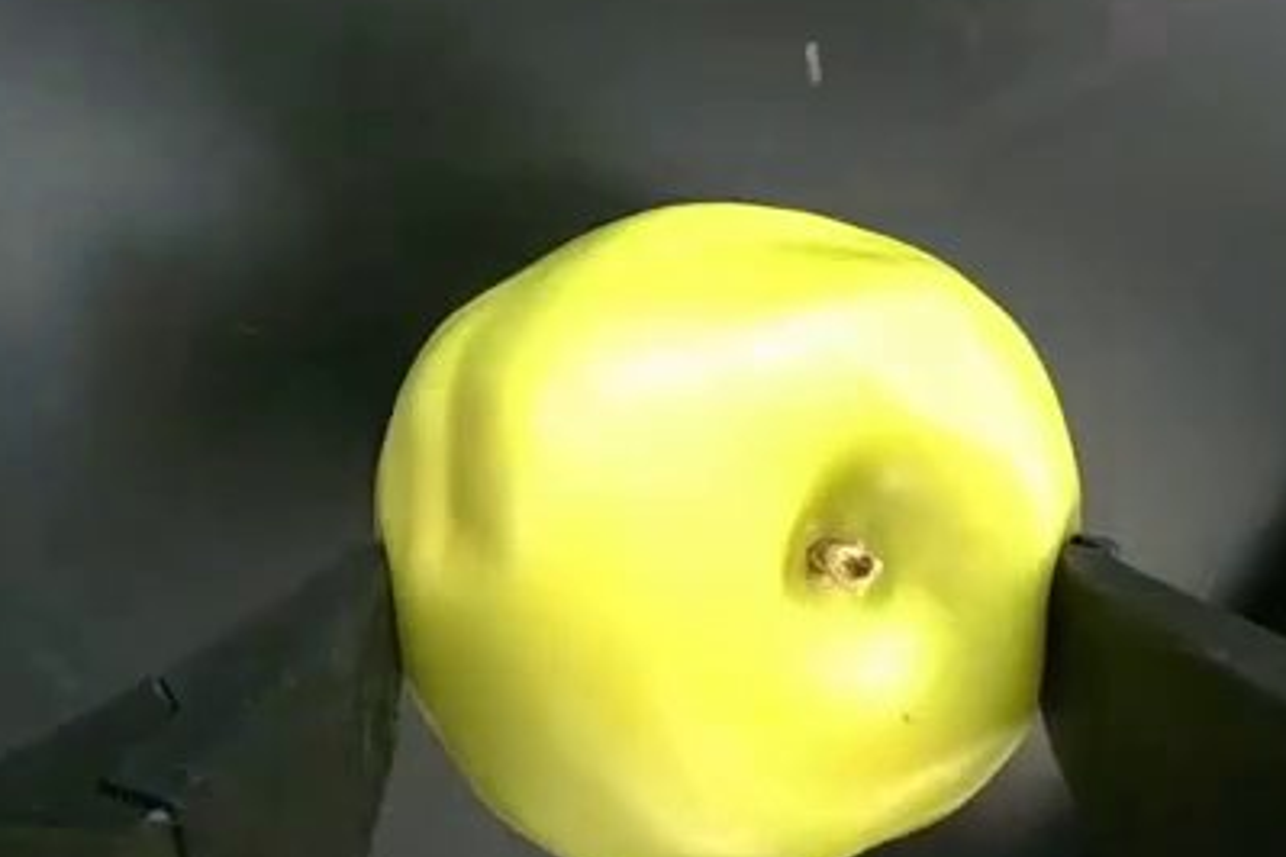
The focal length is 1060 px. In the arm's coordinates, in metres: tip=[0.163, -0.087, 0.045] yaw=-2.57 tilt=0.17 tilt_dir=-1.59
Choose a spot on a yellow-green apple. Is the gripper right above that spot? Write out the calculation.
Yellow-green apple: pixel (726, 546)
Spot straight below the gripper: (748, 602)
Error right in the image: about -0.005 m
Error up in the image: about 0.011 m
Image right, in the arm's axes = (cos(yaw), sin(yaw)) = (cos(-2.57), sin(-2.57)) = (-0.841, -0.541)
Image up, in the arm's axes = (-sin(yaw), cos(yaw)) = (0.541, -0.841)
Move = error right * image right + error up * image up = -0.005 * (-0.841, -0.541) + 0.011 * (0.541, -0.841) = (0.010, -0.007) m
Target = tip + move = (0.163, -0.087) + (0.010, -0.007) = (0.173, -0.094) m
Length of the move = sqrt(0.010^2 + (-0.007)^2) = 0.012 m
Lined up (within 0.02 m)? 0.012 < 0.02, so yes
